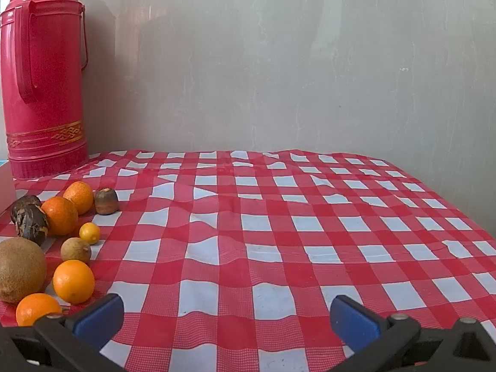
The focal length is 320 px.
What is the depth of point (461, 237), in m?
0.304
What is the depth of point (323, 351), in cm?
17.8
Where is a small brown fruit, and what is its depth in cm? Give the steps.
Location: (106, 203)
Opposite edges: (103, 188), (108, 214)
Apparent span = sqrt((108 - 103)^2 + (214 - 188)^2) = 26 px
True span: about 2.8 cm
Distance from the camera = focal length * true span / apparent span = 320 * 2.8 / 26 = 34.5 cm
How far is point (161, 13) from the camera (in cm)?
46.8
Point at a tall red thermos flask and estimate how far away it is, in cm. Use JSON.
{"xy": [42, 21], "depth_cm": 33.0}
